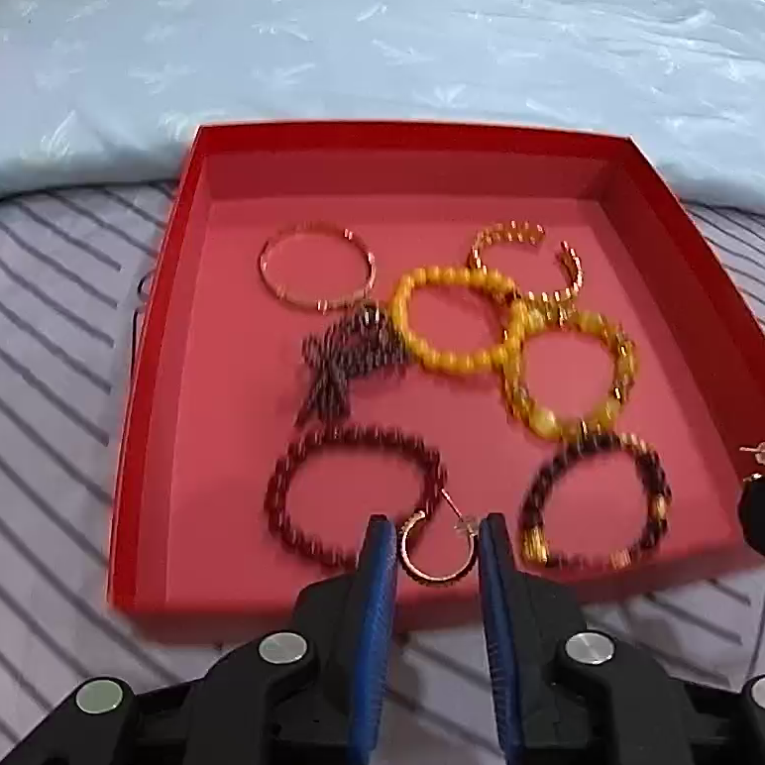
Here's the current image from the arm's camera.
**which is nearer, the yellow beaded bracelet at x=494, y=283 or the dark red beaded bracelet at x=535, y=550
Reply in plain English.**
The dark red beaded bracelet is closer.

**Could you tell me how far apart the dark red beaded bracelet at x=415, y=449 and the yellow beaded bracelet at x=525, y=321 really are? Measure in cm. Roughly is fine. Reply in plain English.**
They're about 8 centimetres apart.

